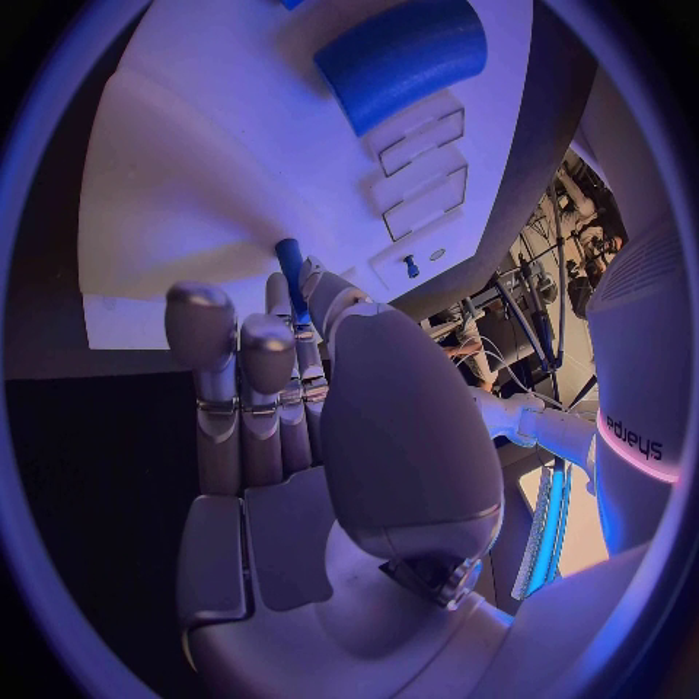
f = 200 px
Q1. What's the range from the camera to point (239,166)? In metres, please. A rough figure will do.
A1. 0.07 metres

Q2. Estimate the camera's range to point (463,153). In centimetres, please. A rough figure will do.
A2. 10 centimetres

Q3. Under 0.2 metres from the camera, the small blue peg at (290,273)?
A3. Yes

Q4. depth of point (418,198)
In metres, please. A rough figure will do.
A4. 0.12 metres

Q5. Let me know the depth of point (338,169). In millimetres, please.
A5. 98 millimetres

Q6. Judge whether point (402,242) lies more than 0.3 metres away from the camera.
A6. No

